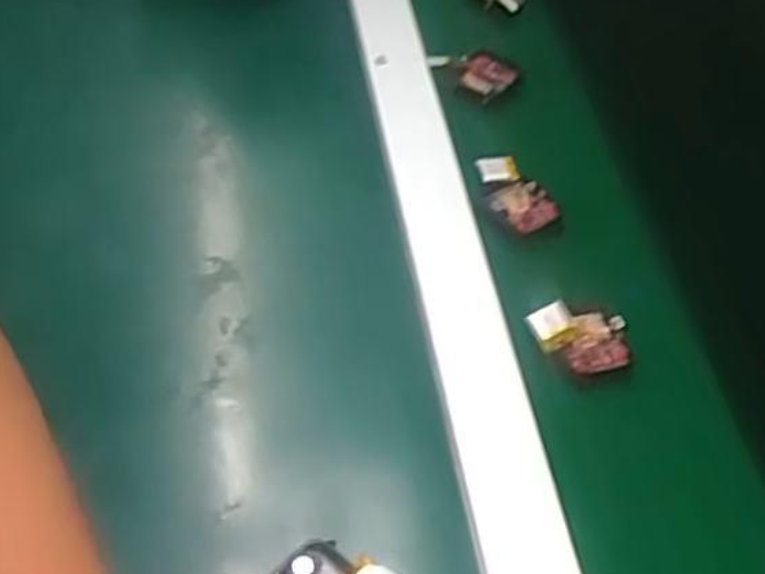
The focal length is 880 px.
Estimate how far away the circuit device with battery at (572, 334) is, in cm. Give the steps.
Edges: (527, 324), (630, 350)
Actual span ≈ 5.2 cm
Span in the image = √((630 - 527)² + (350 - 324)²) = 106 px
Depth = focal length × actual span / span in the image = 880 × 5.2 / 106 = 43.2 cm
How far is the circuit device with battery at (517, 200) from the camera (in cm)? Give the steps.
Edges: (476, 159), (547, 226)
Actual span ≈ 5.5 cm
Span in the image = √((547 - 476)² + (226 - 159)²) = 98 px
Depth = focal length × actual span / span in the image = 880 × 5.5 / 98 = 49.4 cm
